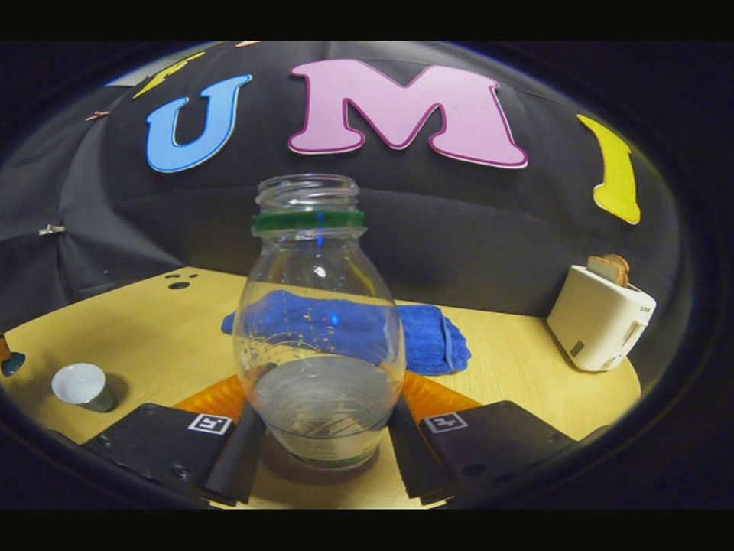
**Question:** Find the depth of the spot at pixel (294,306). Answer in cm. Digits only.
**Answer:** 7.1

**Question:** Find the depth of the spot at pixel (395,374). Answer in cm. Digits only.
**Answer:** 8.6

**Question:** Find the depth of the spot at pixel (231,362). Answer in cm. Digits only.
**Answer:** 21.3

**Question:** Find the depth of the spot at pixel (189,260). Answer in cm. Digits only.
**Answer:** 45.7

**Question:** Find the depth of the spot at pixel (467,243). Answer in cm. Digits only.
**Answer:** 36.8

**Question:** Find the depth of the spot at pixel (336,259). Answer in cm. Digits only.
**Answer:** 7.8

